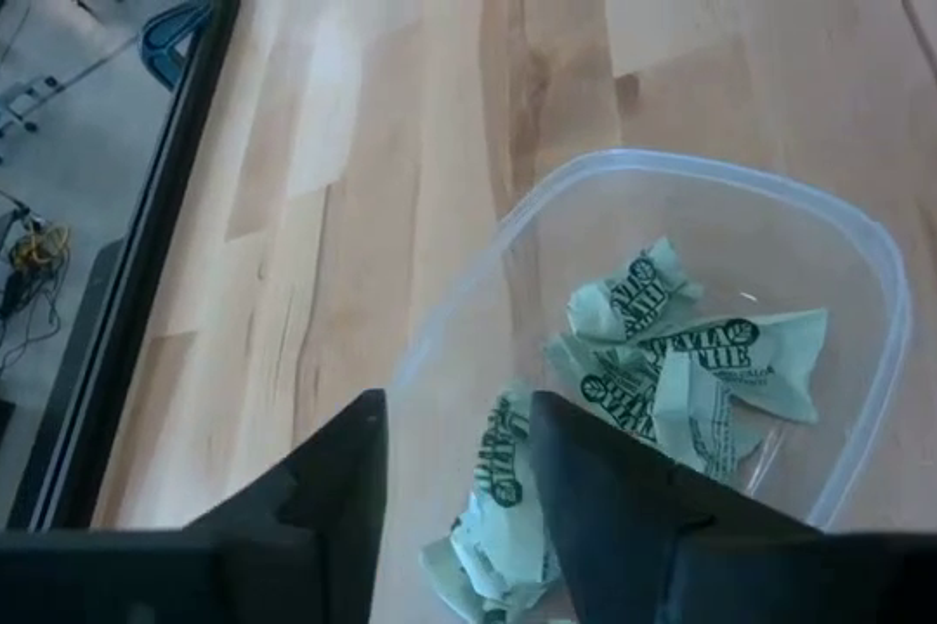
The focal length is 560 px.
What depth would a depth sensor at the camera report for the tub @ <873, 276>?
Roughly 5.8 inches from the viewpoint.
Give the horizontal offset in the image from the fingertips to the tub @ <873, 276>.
Maybe 4.4 inches right.
